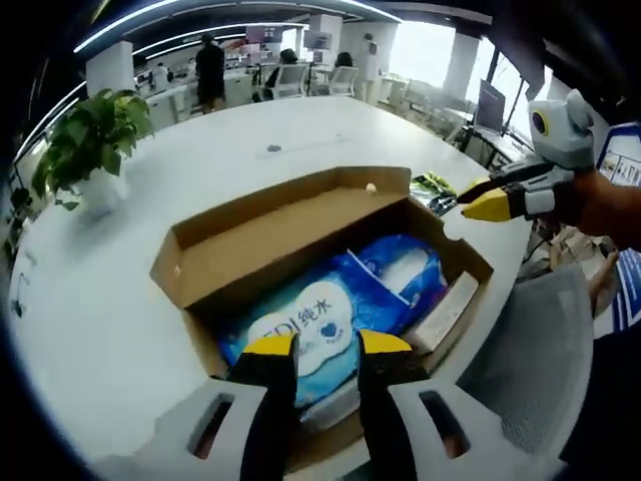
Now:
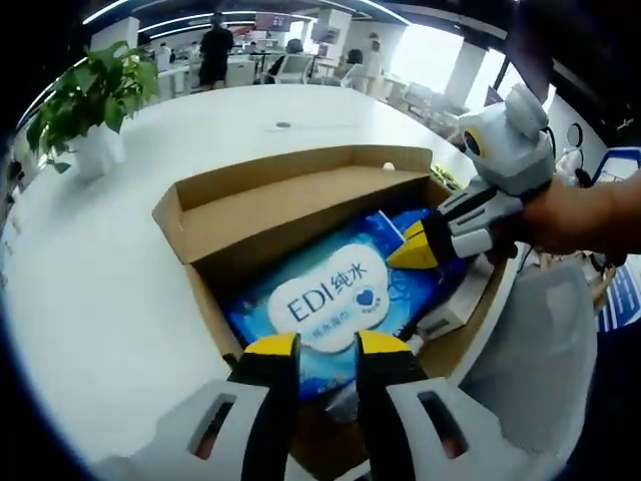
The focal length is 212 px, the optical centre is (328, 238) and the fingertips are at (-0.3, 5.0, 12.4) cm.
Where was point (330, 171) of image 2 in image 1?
[315, 198]
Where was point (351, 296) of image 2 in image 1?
[315, 328]
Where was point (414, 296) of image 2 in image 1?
[378, 326]
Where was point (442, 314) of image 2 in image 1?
[410, 340]
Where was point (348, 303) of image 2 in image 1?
[313, 334]
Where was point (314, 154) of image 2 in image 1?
[300, 182]
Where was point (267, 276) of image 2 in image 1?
[247, 311]
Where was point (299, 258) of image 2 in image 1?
[275, 295]
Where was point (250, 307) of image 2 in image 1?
[234, 338]
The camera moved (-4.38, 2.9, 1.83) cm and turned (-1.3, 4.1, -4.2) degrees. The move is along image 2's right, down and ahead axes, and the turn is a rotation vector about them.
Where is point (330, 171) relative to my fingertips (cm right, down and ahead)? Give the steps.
Same point in image 1: (315, 198)
Lens distortion: small
With the camera's turn undone = (315, 198) rotated by (1.3, -4.1, 4.2) degrees = (303, 191)
Disparity in x = 303 − 330 = -27 px
Pixels from centre = 303 − 328 = -25 px
Depth = (focal length × move right − pixels from centre × move ahead) / disparity = (212 × (-4.38) − (-25) × 1.83) / (-27) = (-928.56 − (-45.75)) / (-27) = -882.81 / (-27) = 32.7 cm
Right of the camera ≈ 0.2 cm
Down from the camera ≈ -10.6 cm
Offset = (right, down, depth) − fingertips = (0.2, -10.6, 32.7) − (-0.3, 5.0, 12.4) = (0.5, -15.6, 20.3) cm
Would closing now pinch that exact spot? no
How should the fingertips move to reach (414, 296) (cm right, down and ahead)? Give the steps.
Same point in image 1: (378, 326)
Lens distortion: small
With the camera's turn undone = (378, 326) rotated by (1.3, -4.1, 4.2) degrees = (356, 322)
Disparity in x = 356 − 414 = -58 px
Pixels from centre = 356 − 328 = 28 px
Depth = (focal length × move right − pixels from centre × move ahead) / disparity = (212 × (-4.38) − 28 × 1.83) / (-58) = (-928.56 − 51.24) / (-58) = -979.8 / (-58) = 16.9 cm
Right of the camera ≈ 7.5 cm
Down from the camera ≈ 5.0 cm
Offset = (right, down, depth) − fingertips = (7.5, 5.0, 16.9) − (-0.3, 5.0, 12.4) = (7.8, 0.0, 4.5) cm
Would closing now pinch that exact spot? no
